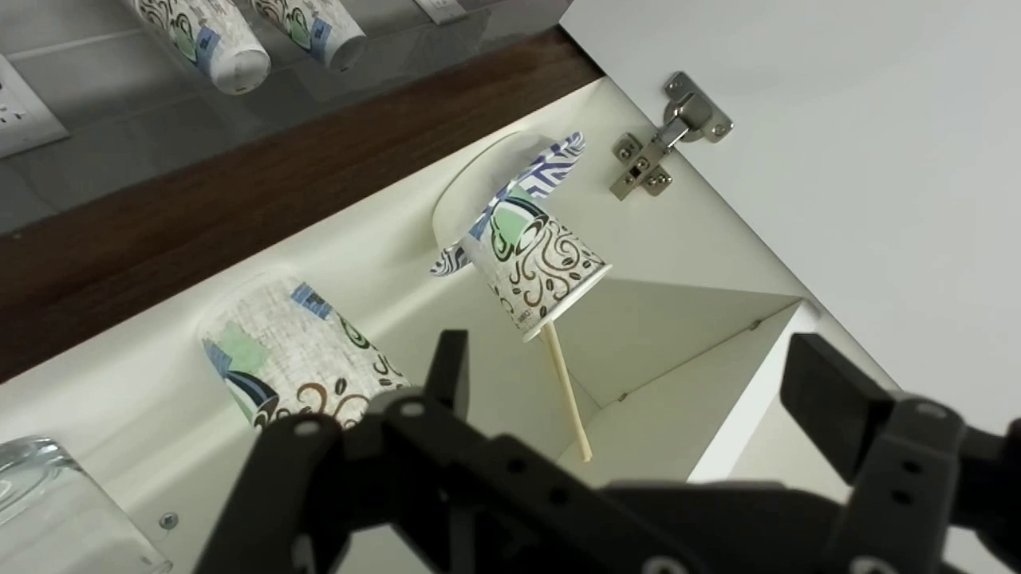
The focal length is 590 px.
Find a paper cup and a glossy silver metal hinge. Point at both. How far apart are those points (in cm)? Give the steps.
Paper cup: pixel (296, 361), depth ~ 28.4 cm
Glossy silver metal hinge: pixel (696, 120), depth ~ 43.7 cm
Offset across the image ~ 29.0 cm
Depth offset = 43.7 - 28.4 = 15.3 cm
Total distance = sqrt(offset across the image**2 + depth offset**2) = sqrt(29.0**2 + 15.3**2) = 32.8 cm
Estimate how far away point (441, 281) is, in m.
0.658
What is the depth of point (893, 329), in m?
0.417
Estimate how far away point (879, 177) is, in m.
0.382
